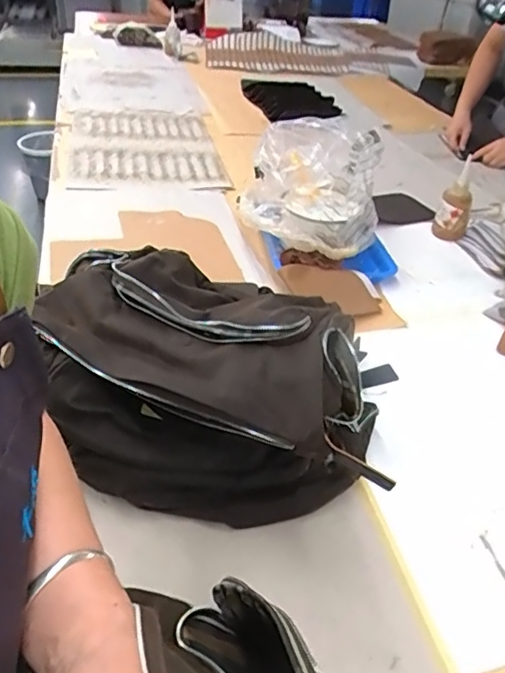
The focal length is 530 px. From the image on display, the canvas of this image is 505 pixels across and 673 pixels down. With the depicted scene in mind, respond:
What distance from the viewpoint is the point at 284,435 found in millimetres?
435

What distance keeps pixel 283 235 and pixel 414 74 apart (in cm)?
163.1

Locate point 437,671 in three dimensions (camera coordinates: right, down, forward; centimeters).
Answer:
(15.9, 28.9, 45.7)

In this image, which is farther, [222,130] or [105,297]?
[222,130]

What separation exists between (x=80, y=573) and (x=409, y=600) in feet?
1.142

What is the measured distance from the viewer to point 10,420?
0.239 metres

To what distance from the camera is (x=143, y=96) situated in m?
1.630

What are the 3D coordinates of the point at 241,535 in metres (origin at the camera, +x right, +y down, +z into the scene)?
(-0.012, 0.204, 0.544)

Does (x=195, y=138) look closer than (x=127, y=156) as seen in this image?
No

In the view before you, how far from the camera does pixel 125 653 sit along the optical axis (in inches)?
9.15

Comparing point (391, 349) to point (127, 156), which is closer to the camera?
point (391, 349)

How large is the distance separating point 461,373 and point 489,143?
851 millimetres

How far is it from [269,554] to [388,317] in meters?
0.465

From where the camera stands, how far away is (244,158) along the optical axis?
1.352m

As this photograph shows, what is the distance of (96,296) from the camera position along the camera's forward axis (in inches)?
20.64

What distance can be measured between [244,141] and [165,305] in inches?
39.72

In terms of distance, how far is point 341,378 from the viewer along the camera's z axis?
486 millimetres

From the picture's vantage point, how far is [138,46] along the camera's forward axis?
2029 mm

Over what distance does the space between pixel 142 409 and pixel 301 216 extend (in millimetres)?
510

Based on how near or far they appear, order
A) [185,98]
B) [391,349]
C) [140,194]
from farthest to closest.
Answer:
[185,98] > [140,194] > [391,349]

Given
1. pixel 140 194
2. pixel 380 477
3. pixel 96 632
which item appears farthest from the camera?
pixel 140 194

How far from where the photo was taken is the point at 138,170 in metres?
1.219

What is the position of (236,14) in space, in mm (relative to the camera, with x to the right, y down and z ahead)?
(-65, -1320, 2173)
